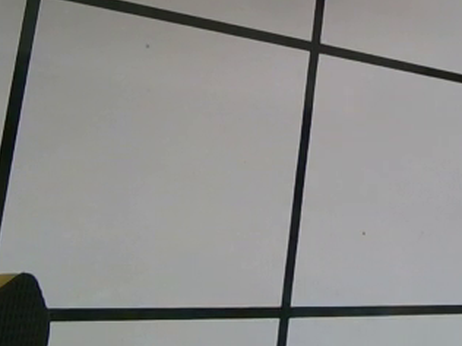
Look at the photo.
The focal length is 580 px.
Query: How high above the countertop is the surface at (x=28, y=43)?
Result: 0 millimeters
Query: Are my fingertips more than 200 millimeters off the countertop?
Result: nope
